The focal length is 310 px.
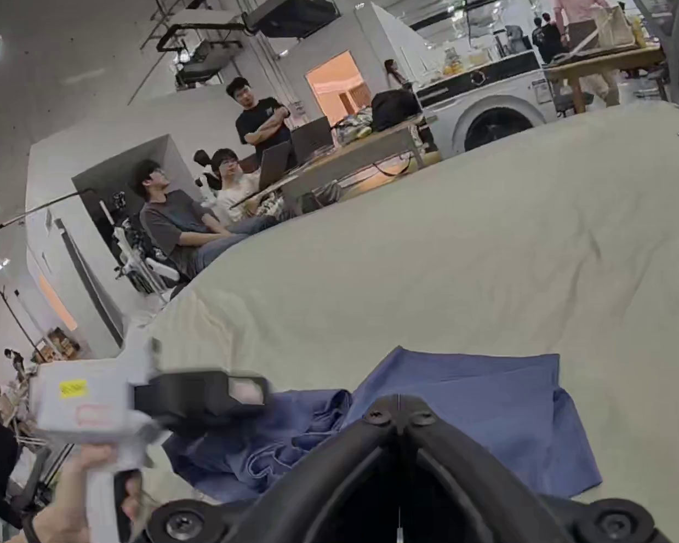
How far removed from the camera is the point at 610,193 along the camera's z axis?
33.0 cm

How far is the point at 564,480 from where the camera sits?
0.130 metres

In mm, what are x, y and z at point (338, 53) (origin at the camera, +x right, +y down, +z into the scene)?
(-199, -4342, 5280)

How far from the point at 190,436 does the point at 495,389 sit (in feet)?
0.911

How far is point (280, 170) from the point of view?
65.12 inches

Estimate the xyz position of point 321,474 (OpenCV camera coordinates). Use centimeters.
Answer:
(-0.7, 5.3, 7.1)

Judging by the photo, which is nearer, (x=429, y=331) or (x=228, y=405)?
(x=228, y=405)

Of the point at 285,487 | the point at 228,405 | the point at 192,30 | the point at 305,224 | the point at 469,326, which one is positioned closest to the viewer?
the point at 285,487

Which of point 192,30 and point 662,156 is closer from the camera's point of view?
point 662,156

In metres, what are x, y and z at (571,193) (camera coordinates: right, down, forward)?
(0.367, -0.126, 0.392)

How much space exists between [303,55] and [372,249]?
6616 millimetres

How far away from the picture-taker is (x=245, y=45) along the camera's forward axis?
5.109 meters

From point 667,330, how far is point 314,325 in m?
0.439

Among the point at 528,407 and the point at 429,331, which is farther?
the point at 429,331

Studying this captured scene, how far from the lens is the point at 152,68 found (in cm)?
436.8

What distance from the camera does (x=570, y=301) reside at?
0.805 feet

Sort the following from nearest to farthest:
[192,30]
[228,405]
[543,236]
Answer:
1. [228,405]
2. [543,236]
3. [192,30]

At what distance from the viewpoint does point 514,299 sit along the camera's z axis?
293 millimetres

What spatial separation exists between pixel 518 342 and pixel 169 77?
678.3cm

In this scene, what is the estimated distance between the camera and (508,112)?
1106 mm

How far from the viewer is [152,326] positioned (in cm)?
103.6

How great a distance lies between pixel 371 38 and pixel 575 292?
6531 millimetres

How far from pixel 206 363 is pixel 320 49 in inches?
262.23
